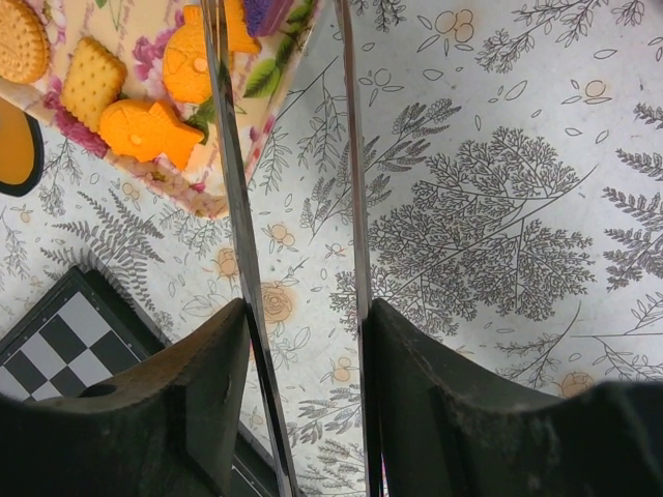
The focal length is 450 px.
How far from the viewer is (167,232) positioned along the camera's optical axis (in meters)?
0.30

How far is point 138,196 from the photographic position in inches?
11.45

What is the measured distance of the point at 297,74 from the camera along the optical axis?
233 mm

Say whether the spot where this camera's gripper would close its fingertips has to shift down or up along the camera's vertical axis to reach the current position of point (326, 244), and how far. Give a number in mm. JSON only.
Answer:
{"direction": "up", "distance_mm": 22}

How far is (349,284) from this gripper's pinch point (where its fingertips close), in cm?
12.5

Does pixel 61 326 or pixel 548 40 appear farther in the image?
pixel 61 326

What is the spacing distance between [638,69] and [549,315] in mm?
124

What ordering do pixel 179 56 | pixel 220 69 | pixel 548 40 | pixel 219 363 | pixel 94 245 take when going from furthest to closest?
pixel 94 245, pixel 179 56, pixel 548 40, pixel 220 69, pixel 219 363

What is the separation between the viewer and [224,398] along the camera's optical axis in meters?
0.10

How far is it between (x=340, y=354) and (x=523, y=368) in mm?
110

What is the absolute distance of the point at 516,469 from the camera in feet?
0.16

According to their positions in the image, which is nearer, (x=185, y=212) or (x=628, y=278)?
(x=628, y=278)

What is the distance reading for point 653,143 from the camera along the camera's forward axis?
8.00 inches

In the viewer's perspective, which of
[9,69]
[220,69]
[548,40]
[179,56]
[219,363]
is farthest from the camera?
[9,69]

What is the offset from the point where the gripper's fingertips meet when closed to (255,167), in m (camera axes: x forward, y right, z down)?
(0.094, -0.034, -0.064)

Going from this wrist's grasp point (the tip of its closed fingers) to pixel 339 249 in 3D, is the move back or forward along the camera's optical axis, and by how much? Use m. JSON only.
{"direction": "forward", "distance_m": 0.117}

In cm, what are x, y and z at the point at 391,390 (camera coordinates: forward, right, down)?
(10.2, 1.3, 3.2)

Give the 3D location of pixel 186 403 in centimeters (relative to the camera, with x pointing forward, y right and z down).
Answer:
(7.2, -2.4, 2.6)

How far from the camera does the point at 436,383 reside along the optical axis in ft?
0.26

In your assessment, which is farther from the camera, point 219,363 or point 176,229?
point 176,229

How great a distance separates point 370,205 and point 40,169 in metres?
0.23

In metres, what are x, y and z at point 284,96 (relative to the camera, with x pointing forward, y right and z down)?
(0.223, -0.024, -0.076)

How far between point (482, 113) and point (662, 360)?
161 mm

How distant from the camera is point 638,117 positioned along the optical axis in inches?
7.90

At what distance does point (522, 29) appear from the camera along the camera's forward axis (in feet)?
0.66

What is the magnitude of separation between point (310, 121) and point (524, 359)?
18.1 centimetres

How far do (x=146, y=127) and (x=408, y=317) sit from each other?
18.7cm
